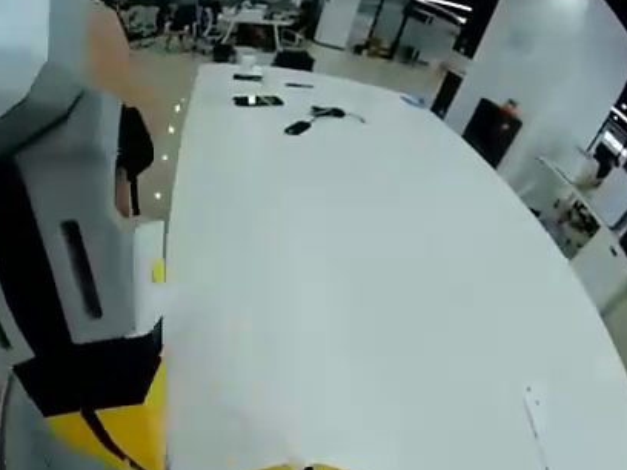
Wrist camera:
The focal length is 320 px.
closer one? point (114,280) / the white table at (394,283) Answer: Point (114,280).
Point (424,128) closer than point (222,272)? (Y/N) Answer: N.
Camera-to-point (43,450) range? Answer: 0.157 meters.
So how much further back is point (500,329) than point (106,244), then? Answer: 0.483 meters.
